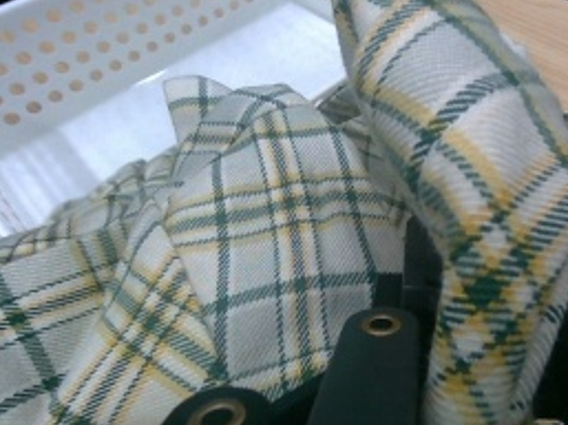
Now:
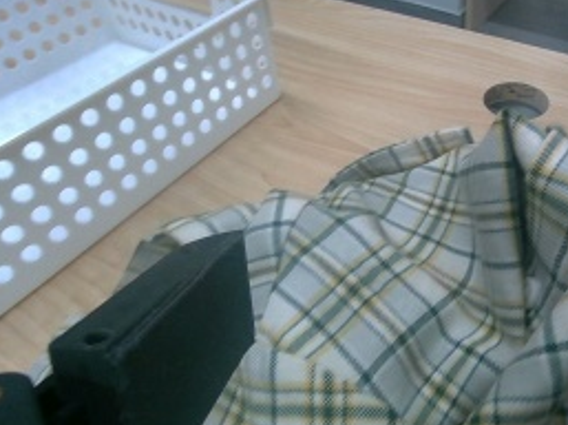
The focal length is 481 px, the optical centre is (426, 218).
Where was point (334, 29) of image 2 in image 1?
[509, 16]
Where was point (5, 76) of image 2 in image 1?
[197, 33]
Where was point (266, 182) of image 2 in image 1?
hidden
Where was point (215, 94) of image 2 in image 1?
hidden
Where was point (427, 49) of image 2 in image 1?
out of view
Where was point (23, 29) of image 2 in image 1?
out of view
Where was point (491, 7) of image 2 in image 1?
out of view
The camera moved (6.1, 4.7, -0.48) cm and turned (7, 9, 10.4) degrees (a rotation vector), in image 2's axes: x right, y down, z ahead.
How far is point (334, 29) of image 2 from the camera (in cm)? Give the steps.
Same point in image 1: (509, 16)
Lens distortion: small
Corrected for the turn = (509, 16) rotated by (-7, -9, -10.4) degrees = (400, 79)
Shift in x = 400 - 334 = 66 px
Pixels from centre = 400 - 426 = -26 px
Depth = (focal length * move right - pixels from centre * move ahead) / shift = (481 * 6.1 - (-26) * (-0.48)) / 66 = (2934.1 - 12.48) / 66 = 2921.62 / 66 = 44.3 cm
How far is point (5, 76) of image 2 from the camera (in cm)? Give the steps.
Same point in image 1: (197, 33)
Lens distortion: small
Corrected for the turn = (197, 33) rotated by (-7, -9, -10.4) degrees = (79, 136)
Shift in x = 79 - 5 = 74 px
Pixels from centre = 79 - 426 = -347 px
Depth = (focal length * move right - pixels from centre * move ahead) / shift = (481 * 6.1 - (-347) * (-0.48)) / 74 = (2934.1 - 166.56) / 74 = 2767.54 / 74 = 37.4 cm
